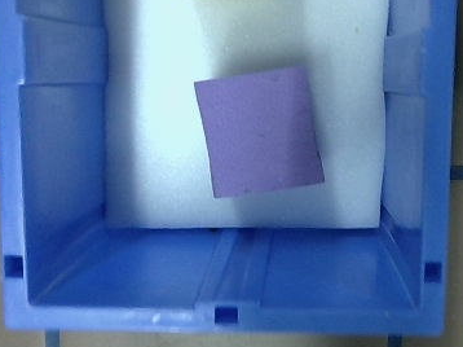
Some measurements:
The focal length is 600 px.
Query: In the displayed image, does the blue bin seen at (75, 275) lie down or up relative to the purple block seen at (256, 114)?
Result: down
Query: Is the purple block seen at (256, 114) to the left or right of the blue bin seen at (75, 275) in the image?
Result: right
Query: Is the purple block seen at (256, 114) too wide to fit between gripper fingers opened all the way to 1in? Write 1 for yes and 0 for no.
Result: 1
